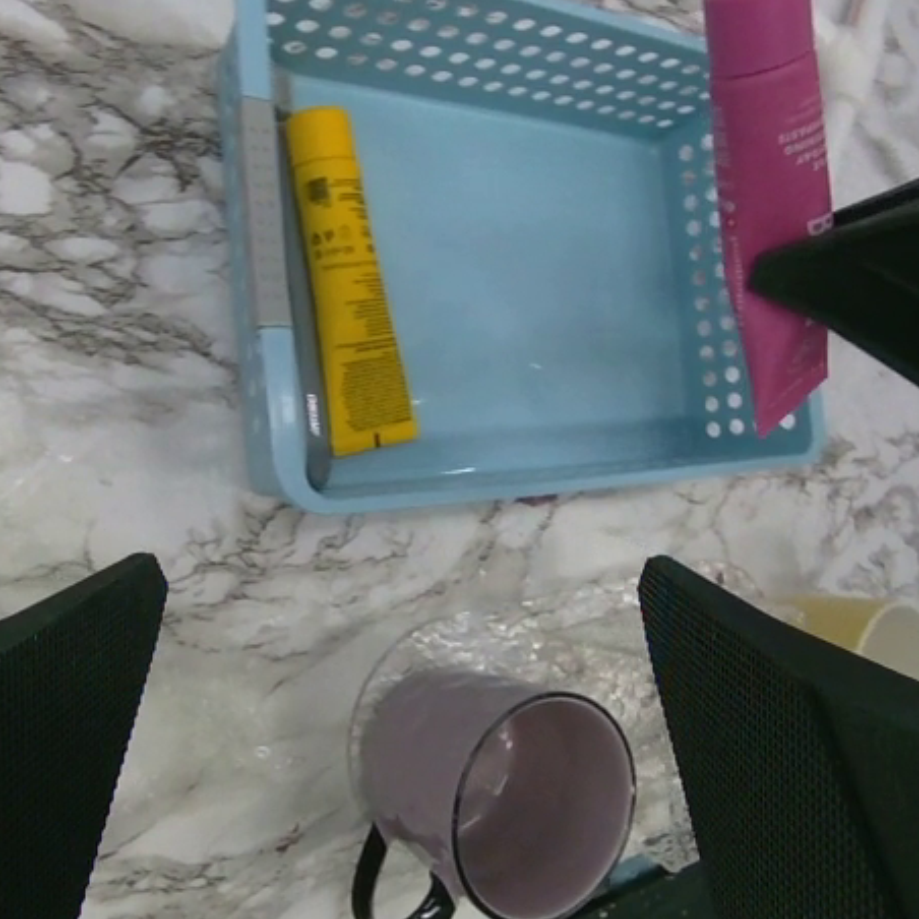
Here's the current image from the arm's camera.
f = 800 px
If the pink tube located at x=769, y=137 should be pushed away from the yellow tube located at x=369, y=397, do the fingers go on its left or right side in the camera image? Format: JSON
Answer: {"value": "left"}
Would moving the pink tube located at x=769, y=137 rightward in the camera view bring it horizontally closer to the yellow tube located at x=369, y=397? Format: JSON
Answer: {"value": "no"}
Is `depth(the yellow tube located at x=369, y=397) - depth(the pink tube located at x=769, y=137)` negative or positive? Format: JSON
Answer: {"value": "positive"}
When handing tools across in bottom-to-top image order, which of the pink tube located at x=769, y=137 or the yellow tube located at x=369, y=397 passes over last? Format: JSON
Answer: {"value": "the pink tube"}
